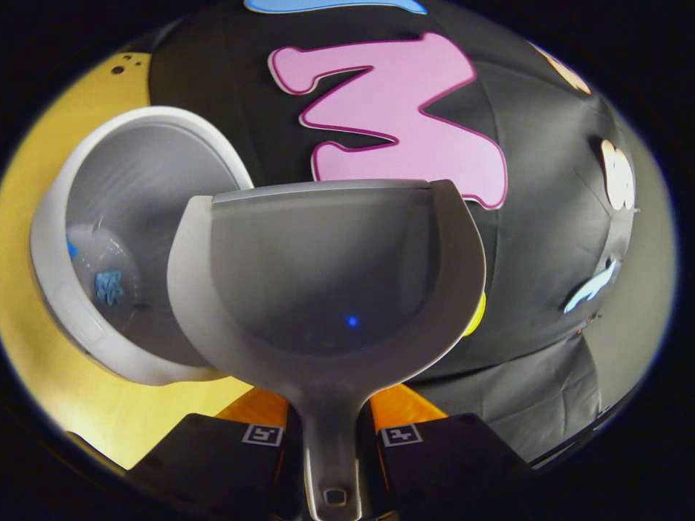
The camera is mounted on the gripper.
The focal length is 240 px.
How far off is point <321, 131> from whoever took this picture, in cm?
33.3 centimeters.
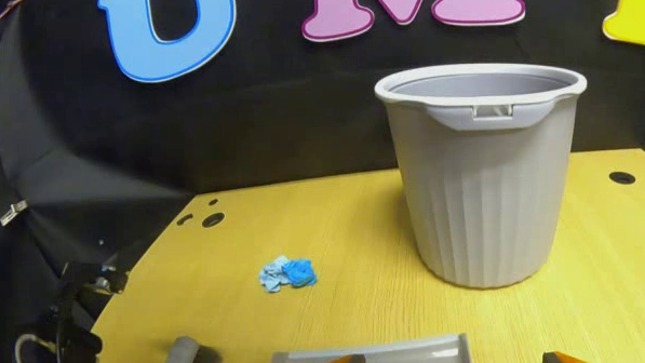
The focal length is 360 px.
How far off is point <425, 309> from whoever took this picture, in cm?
33.5 centimeters.
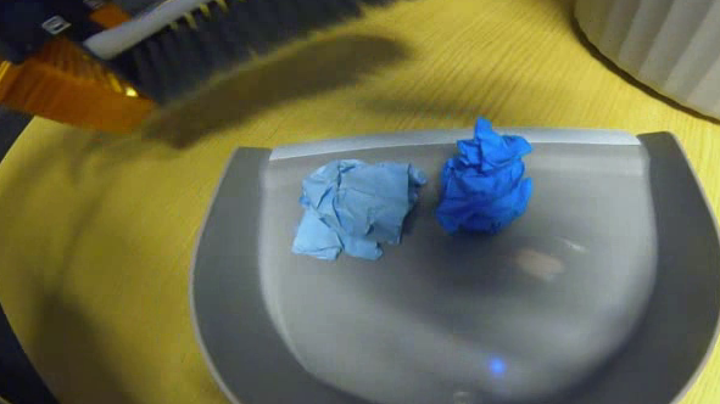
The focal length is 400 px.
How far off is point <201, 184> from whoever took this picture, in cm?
23.0 centimeters.
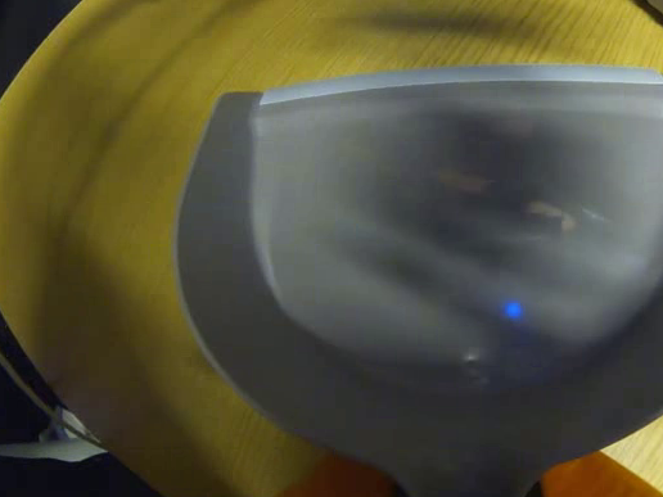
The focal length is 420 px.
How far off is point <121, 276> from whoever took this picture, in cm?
21.5 centimeters.
